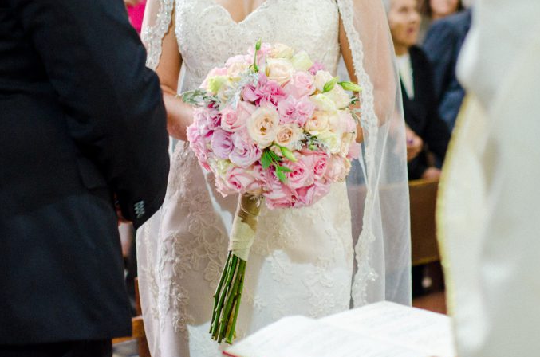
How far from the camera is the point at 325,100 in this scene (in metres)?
2.65

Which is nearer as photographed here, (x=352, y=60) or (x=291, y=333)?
(x=291, y=333)

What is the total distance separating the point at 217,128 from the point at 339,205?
0.65 m

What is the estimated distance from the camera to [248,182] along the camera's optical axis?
265 centimetres

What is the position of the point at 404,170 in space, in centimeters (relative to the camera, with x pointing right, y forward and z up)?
(47, 331, 3)

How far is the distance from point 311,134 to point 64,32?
0.98 metres

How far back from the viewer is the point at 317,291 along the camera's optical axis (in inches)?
121

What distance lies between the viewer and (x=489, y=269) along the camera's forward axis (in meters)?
0.98

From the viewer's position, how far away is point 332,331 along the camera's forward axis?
1624 mm

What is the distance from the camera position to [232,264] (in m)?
2.82

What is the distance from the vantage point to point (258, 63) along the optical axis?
105 inches

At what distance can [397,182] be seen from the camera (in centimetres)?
334

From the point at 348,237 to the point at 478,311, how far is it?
7.02 feet

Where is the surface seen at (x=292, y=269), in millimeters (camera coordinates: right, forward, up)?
(73, 3077, -298)

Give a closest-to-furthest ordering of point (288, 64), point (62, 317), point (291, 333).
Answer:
point (291, 333), point (62, 317), point (288, 64)

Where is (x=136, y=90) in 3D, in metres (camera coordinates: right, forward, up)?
(-0.27, 1.92, 0.18)

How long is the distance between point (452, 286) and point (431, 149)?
528 cm

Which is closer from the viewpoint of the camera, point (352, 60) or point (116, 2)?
point (116, 2)

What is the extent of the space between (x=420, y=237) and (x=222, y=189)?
280cm

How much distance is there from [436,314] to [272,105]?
0.97 m

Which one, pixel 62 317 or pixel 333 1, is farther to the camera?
pixel 333 1

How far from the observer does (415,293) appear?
606 centimetres

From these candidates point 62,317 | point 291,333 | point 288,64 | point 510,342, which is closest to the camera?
point 510,342
